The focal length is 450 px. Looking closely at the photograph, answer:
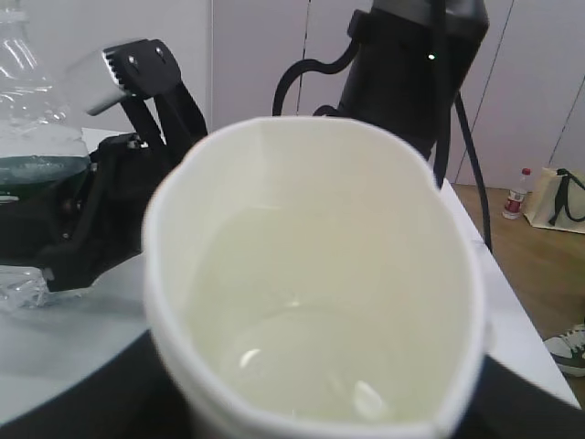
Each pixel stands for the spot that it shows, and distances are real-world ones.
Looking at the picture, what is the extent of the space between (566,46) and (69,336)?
2.00 metres

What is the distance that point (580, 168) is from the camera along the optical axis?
1.94 meters

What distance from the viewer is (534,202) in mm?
1807

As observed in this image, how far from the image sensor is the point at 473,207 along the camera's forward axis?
6.141 feet

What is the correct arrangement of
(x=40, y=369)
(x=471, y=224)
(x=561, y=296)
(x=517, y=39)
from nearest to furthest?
(x=40, y=369) < (x=471, y=224) < (x=561, y=296) < (x=517, y=39)

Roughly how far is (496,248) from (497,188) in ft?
1.69

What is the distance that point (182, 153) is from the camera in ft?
0.75

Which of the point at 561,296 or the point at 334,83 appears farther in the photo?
the point at 334,83

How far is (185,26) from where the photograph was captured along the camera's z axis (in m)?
1.46

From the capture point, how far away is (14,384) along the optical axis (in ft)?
0.73

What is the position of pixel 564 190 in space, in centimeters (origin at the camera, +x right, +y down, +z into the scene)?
(103.5, -5.2, 172.8)

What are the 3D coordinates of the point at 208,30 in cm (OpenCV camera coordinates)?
(-31.5, -65.4, 170.2)

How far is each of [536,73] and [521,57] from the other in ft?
0.30

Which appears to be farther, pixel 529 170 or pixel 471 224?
pixel 529 170

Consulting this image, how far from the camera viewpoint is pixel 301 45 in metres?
1.81

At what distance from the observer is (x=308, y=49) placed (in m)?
1.82

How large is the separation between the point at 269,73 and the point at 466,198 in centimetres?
99.4

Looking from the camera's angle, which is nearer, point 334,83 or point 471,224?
point 471,224

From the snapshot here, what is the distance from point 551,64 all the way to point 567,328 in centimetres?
104.3

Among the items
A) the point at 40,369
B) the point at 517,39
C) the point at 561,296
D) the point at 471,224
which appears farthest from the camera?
the point at 517,39

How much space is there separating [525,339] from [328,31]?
1.67 m

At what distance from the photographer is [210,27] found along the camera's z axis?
5.775ft

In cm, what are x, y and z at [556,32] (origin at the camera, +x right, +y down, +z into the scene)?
(99.3, -64.7, 170.8)
